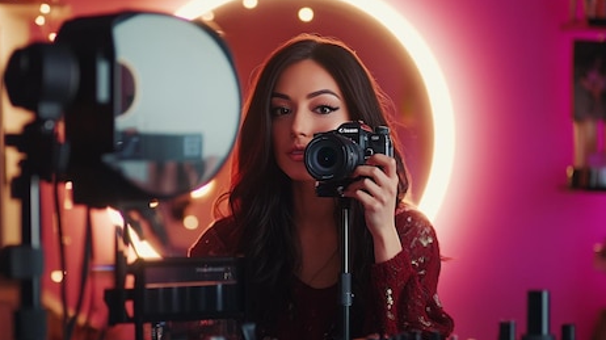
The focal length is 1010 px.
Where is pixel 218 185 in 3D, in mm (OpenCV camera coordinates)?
(-220, 41, 2617)

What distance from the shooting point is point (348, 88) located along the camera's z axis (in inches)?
67.0

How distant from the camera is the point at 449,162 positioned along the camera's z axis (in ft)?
9.17

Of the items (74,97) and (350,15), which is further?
(350,15)

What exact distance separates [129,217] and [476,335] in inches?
86.2

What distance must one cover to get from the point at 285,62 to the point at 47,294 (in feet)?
4.21

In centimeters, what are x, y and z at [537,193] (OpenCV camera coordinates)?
(70, 7, 300)

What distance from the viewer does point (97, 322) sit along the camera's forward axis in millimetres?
2628

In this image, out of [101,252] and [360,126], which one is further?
[101,252]

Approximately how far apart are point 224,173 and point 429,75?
689 millimetres

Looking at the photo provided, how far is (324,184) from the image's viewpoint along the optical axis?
4.74ft

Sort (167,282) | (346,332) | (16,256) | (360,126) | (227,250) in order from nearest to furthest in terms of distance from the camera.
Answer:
(16,256) < (167,282) < (346,332) < (360,126) < (227,250)

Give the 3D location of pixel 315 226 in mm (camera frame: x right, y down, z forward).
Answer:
(22, 97, 1738)

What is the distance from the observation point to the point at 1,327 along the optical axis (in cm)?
261

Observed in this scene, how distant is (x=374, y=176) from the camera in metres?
1.49

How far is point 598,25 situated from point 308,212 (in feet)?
5.05

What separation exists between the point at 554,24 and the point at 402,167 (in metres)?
1.39

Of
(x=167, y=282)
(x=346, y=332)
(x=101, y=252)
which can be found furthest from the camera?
(x=101, y=252)

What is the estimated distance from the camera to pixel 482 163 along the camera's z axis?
9.65 feet

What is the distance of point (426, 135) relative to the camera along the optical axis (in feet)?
9.19

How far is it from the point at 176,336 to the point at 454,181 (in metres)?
2.00

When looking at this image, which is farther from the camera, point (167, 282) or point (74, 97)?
point (167, 282)

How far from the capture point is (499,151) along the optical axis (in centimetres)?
296
